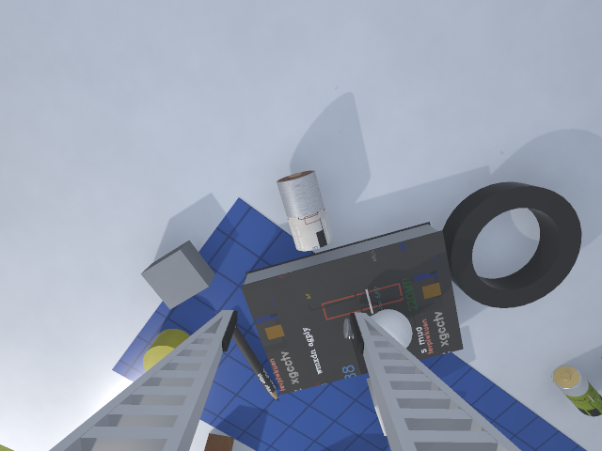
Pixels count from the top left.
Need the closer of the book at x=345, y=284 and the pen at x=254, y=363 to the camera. The book.
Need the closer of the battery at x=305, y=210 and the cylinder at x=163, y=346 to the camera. The battery.
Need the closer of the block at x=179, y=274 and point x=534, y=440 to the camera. The block at x=179, y=274.
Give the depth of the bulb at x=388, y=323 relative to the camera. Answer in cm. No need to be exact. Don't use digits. Twenty-six centimetres.
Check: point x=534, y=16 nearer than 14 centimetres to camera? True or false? False.
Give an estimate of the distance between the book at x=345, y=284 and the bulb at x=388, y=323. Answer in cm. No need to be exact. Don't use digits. Five centimetres.
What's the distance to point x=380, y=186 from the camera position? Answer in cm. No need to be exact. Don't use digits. Twenty-nine centimetres.
